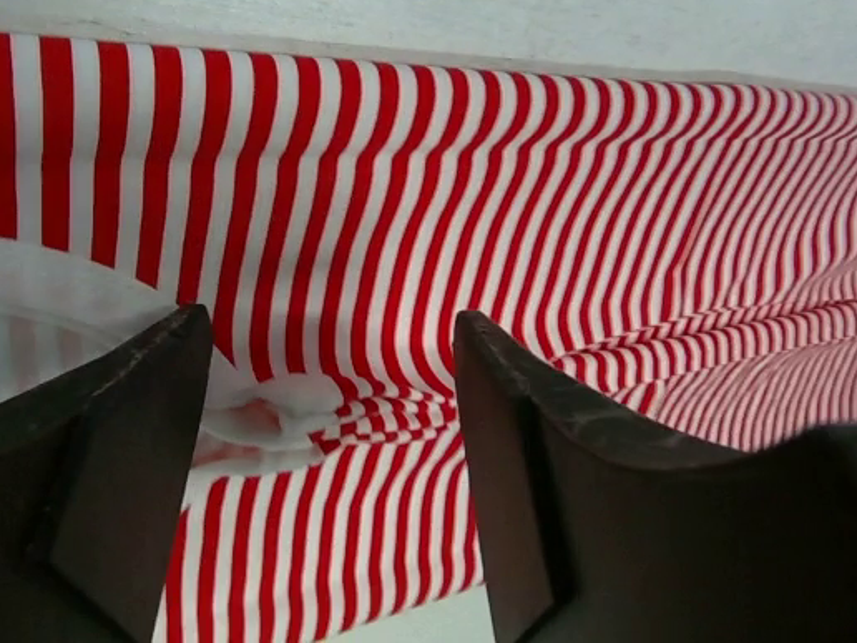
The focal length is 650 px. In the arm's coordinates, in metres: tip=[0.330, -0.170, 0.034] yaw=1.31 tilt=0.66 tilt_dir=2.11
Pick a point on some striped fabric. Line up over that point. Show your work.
Striped fabric: pixel (685, 243)
Going straight down, the gripper lands at: (292, 285)
Offset right in the picture: about 0.149 m
Offset up in the picture: about -0.017 m (measured in the arm's xy plane; from this camera angle, the point appears above the landing spot)
Picture right, in the arm's axes = (cos(yaw), sin(yaw)) = (cos(1.31), sin(1.31)) = (0.258, 0.966)
Picture up, in the arm's axes = (-sin(yaw), cos(yaw)) = (-0.966, 0.258)
Move = offset right * picture right + offset up * picture up = 0.149 * (0.258, 0.966) + (-0.017) * (-0.966, 0.258) = (0.055, 0.140) m
New position = tip + move = (0.330, -0.170) + (0.055, 0.140) = (0.385, -0.030) m
Length of the move = sqrt(0.055^2 + 0.140^2) = 0.150 m
Lined up before the move (within 0.02 m)? 0.150 >= 0.02, so no
